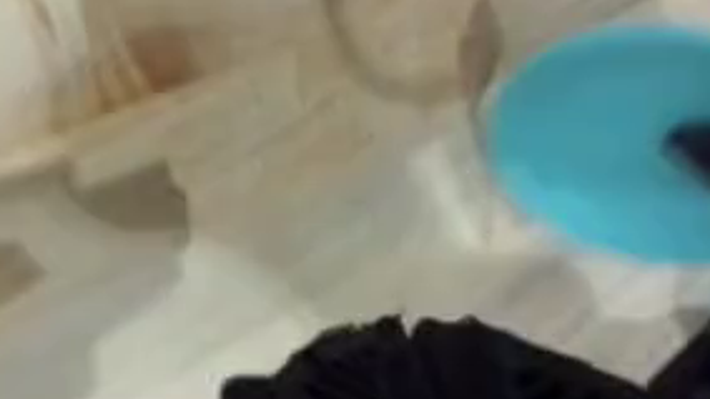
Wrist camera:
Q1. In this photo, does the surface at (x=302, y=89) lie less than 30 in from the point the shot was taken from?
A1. Yep.

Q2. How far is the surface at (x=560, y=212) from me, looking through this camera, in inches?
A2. Roughly 15.2 in from the viewpoint.

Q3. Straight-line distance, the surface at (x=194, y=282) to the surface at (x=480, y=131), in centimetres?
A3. That's roughly 15.2 cm.

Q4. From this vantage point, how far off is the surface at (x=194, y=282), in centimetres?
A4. 27.8 cm or so.

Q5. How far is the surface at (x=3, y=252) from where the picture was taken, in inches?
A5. I'd estimate 8.8 in.

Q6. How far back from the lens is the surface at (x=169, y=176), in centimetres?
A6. I'd say 26.0 cm.

